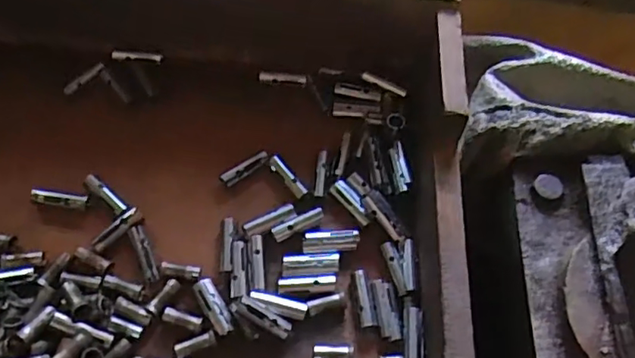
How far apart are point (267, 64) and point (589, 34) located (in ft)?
1.237

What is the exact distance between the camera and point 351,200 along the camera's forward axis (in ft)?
1.340

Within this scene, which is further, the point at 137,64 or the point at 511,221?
the point at 137,64

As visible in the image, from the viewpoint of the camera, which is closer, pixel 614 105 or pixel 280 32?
pixel 614 105

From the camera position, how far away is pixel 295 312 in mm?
371

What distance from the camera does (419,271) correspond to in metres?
0.386

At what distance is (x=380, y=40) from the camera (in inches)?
17.82

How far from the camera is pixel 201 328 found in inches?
14.10

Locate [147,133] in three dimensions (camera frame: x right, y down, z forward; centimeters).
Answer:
(-12.5, -3.3, 43.1)

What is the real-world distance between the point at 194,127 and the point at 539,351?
0.279 m

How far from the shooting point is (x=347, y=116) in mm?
444

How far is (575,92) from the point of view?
0.422 m

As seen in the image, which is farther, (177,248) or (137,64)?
(137,64)

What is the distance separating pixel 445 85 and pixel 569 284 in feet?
0.472

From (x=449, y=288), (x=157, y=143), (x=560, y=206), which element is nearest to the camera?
(x=449, y=288)

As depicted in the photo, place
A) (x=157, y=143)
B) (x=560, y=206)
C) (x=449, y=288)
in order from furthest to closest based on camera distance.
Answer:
1. (x=157, y=143)
2. (x=560, y=206)
3. (x=449, y=288)

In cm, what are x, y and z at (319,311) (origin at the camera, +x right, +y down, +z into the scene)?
(0.1, 8.4, 37.4)

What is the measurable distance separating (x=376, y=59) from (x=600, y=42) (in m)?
0.316

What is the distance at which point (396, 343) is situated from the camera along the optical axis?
36.8 centimetres

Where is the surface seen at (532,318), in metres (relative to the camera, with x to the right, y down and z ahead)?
(0.130, 0.084, 0.356)

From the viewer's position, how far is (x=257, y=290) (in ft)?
1.229

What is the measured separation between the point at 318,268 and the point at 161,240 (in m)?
0.109

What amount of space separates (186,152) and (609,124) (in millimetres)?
294
